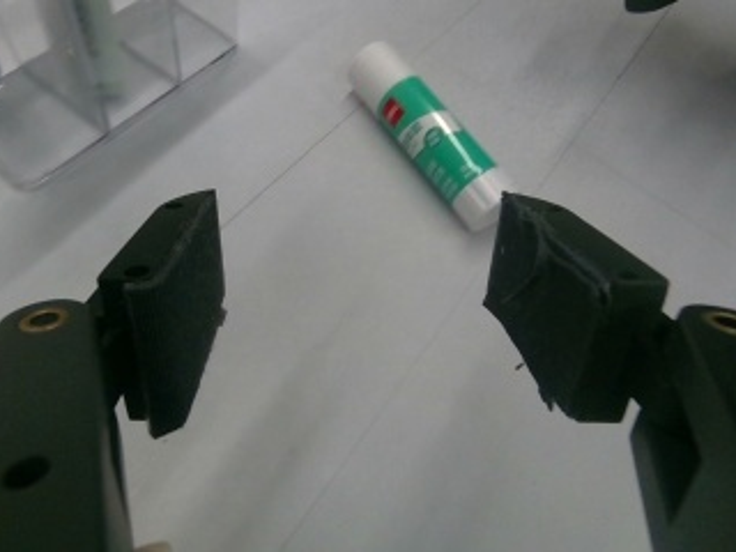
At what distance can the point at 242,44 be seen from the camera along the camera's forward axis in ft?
0.805

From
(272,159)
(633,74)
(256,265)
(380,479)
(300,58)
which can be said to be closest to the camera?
(380,479)

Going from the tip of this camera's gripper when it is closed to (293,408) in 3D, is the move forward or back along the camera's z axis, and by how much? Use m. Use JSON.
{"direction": "forward", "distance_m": 0.062}

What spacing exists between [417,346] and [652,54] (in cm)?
25.6

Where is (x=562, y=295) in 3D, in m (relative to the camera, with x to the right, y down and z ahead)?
(0.034, 0.003, 0.092)

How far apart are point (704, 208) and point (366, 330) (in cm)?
19.0

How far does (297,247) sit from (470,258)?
73 millimetres

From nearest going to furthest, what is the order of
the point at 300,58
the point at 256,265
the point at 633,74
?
the point at 256,265 → the point at 300,58 → the point at 633,74

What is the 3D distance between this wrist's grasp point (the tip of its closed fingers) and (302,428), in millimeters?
84

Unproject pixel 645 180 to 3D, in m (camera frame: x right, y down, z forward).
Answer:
(0.138, -0.048, 0.262)

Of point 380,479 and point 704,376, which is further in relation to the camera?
point 380,479

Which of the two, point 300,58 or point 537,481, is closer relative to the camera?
point 537,481

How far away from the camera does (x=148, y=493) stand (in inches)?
5.81

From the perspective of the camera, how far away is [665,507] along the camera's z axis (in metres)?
0.070

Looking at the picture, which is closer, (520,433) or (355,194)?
(520,433)

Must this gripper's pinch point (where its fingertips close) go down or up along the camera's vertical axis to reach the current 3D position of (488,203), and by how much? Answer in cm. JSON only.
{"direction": "up", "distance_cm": 2.4}

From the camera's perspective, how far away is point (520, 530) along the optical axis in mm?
169

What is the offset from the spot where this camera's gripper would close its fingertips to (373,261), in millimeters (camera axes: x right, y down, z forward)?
(7, -1, 96)

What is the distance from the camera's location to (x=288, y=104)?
9.20 inches

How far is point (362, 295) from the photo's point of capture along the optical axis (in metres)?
0.196

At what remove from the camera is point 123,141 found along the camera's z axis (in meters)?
0.204

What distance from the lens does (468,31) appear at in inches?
11.36

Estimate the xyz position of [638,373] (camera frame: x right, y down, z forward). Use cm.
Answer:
(4.4, 1.6, 8.6)

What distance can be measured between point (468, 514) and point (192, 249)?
131mm

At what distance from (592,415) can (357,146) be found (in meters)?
0.170

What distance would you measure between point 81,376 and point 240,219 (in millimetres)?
142

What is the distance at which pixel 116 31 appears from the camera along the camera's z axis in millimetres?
177
